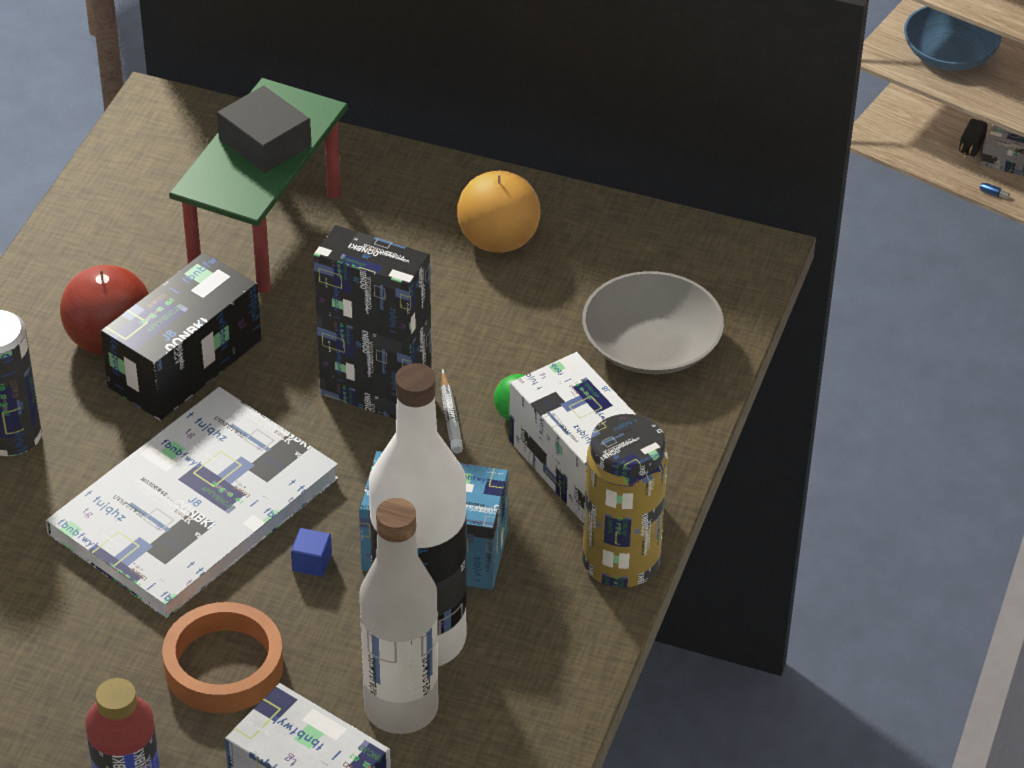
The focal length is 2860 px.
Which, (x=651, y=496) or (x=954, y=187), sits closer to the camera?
(x=651, y=496)

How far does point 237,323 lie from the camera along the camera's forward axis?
2554 mm

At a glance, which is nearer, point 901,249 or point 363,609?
point 363,609

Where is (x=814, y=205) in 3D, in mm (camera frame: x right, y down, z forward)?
(291, -171, 2746)

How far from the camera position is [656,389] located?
256.3cm

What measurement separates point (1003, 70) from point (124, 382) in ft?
5.400

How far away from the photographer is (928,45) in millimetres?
3806

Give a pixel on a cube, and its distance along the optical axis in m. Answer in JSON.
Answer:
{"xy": [311, 552], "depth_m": 2.386}

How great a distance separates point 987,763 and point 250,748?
622 mm

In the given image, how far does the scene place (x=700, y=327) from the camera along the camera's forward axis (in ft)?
8.541

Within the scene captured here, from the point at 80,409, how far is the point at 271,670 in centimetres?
36.7

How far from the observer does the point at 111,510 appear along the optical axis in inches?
95.61

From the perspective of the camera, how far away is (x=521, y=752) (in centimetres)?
227.6

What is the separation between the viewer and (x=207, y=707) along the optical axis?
229.7cm

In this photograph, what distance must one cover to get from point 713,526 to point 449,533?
922 mm

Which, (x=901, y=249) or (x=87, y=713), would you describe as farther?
(x=901, y=249)

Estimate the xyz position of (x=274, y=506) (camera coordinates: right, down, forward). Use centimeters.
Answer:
(-20.2, 10.4, 243.4)

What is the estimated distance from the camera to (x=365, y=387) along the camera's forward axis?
2520 mm

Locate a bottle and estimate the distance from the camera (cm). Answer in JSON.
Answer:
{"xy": [399, 627], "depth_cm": 219.4}
